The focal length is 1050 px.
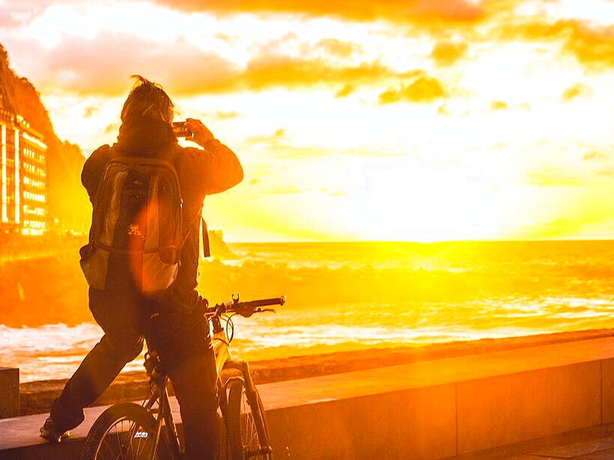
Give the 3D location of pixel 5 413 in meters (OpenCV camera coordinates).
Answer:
(-1.85, 1.12, 6.40)

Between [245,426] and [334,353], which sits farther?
[334,353]

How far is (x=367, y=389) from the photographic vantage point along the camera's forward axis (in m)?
5.87

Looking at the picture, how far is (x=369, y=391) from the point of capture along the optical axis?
19.0 feet

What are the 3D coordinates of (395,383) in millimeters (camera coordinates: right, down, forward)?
(515, 892, 6096)

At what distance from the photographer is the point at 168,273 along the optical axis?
351 cm

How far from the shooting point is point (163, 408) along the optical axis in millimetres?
3656

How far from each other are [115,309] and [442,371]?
351 centimetres

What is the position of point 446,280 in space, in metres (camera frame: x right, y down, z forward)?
(10.26, 3.73, 77.36)

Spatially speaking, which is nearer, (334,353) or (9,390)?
(9,390)

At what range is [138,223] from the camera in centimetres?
350

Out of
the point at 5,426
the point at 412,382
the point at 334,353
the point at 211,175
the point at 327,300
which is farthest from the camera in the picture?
the point at 327,300

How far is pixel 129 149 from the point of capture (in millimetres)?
3619

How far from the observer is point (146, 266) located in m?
3.48

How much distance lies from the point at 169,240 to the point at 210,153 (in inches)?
15.8

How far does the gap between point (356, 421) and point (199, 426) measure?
6.59 feet

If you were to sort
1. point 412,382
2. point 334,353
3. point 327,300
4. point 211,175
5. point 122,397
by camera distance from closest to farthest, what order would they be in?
point 211,175 → point 412,382 → point 122,397 → point 334,353 → point 327,300

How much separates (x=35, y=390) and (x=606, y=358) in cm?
412

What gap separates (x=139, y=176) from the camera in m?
3.52

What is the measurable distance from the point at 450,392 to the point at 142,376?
3846 mm

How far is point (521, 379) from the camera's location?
258 inches

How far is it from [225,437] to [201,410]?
0.52 meters
